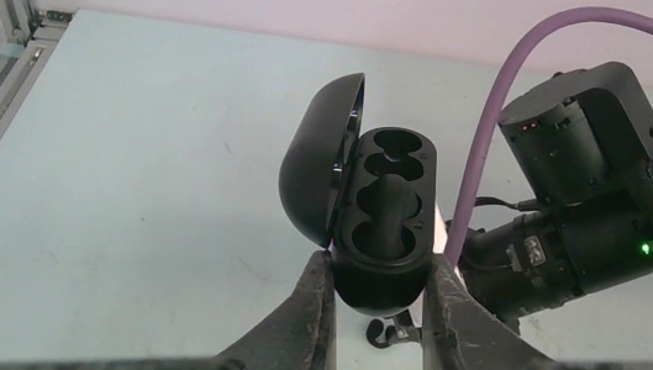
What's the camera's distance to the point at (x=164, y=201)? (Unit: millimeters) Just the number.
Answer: 517
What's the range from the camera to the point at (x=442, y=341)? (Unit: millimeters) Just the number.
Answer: 85
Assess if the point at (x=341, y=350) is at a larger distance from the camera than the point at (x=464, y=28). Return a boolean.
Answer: false
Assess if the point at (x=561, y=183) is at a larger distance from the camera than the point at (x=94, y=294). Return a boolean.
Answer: false
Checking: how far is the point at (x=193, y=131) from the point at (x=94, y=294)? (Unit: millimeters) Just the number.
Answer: 210
